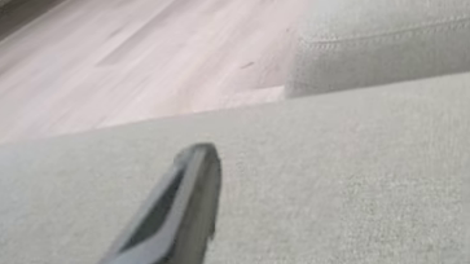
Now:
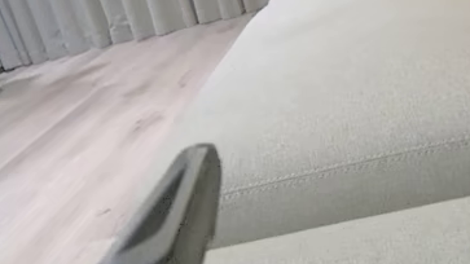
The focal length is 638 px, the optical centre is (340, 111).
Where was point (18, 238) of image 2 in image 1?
[169, 85]
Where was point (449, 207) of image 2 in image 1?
out of view
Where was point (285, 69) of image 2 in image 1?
out of view
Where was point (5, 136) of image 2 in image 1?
out of view
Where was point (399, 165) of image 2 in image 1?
out of view
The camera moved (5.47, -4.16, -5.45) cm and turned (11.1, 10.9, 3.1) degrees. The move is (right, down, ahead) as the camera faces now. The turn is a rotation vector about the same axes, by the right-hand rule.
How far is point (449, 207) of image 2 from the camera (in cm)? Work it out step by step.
Same point in image 1: out of view, so can't triangulate
Depth by eye: about 44.5 cm
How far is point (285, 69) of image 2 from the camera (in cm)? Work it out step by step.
Same point in image 1: out of view, so can't triangulate
Depth by eye: about 89.7 cm
